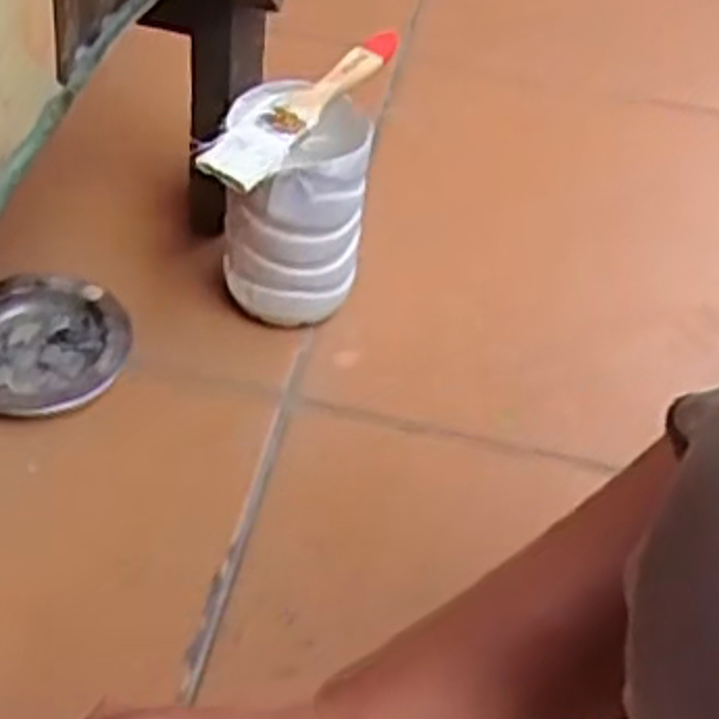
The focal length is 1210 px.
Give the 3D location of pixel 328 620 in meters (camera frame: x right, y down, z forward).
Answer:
(-0.016, 0.133, 0.630)

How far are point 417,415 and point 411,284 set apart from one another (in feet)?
0.355

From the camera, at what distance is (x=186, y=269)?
0.762 metres

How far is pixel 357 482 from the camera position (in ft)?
2.265

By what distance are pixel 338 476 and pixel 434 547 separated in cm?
6.7

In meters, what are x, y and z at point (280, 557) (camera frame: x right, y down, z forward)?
(-0.042, 0.105, 0.648)

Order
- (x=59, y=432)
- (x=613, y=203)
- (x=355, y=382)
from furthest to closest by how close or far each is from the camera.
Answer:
1. (x=613, y=203)
2. (x=355, y=382)
3. (x=59, y=432)

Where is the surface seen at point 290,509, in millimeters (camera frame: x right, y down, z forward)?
(-38, 82, 669)

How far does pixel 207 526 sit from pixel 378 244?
0.237 meters

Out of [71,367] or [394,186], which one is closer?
[71,367]

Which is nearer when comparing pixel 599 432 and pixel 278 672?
pixel 278 672

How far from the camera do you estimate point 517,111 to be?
1007 millimetres

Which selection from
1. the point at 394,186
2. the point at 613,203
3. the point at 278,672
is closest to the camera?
the point at 278,672

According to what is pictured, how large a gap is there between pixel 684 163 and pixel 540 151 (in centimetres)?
12.7

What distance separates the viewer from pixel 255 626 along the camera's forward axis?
0.620m

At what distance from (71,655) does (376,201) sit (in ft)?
1.208

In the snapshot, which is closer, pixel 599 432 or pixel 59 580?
pixel 59 580

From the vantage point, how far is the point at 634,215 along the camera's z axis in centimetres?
95.5

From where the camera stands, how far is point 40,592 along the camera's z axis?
0.652 metres

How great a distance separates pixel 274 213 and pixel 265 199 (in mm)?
12

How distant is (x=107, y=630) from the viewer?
26.27 inches

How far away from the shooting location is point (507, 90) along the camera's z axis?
103.3 centimetres

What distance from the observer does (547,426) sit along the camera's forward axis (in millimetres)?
743
